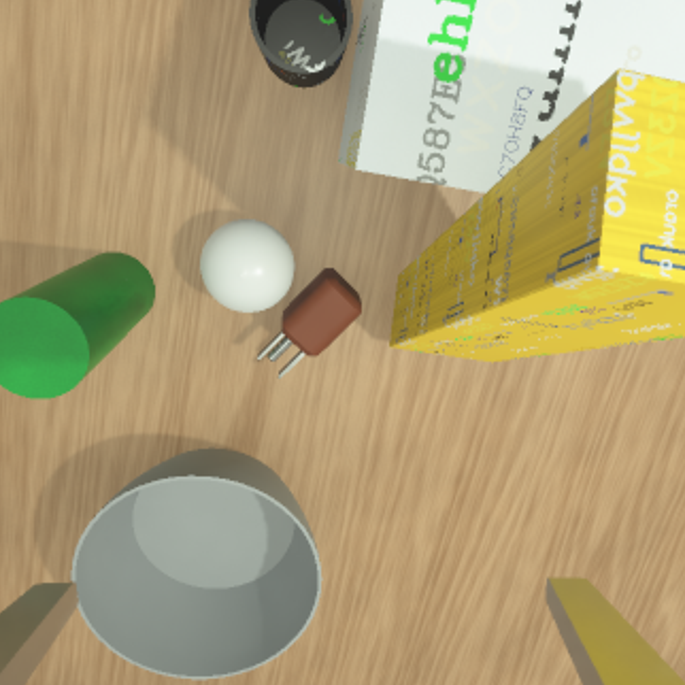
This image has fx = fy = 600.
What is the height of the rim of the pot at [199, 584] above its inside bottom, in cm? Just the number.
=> 4.7
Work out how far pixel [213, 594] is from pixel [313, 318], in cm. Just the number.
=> 17.4
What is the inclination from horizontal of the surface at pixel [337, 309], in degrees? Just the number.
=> 2
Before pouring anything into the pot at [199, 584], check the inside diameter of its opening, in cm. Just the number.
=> 10.8
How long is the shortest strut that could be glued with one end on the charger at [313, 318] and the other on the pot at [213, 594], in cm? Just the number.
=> 4.5
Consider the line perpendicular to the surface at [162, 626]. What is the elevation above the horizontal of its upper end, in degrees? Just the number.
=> 15
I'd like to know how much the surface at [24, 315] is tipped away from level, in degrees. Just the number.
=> 0
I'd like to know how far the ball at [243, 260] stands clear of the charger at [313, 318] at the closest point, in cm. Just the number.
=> 0.6
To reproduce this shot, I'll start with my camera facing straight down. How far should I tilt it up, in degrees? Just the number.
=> 18
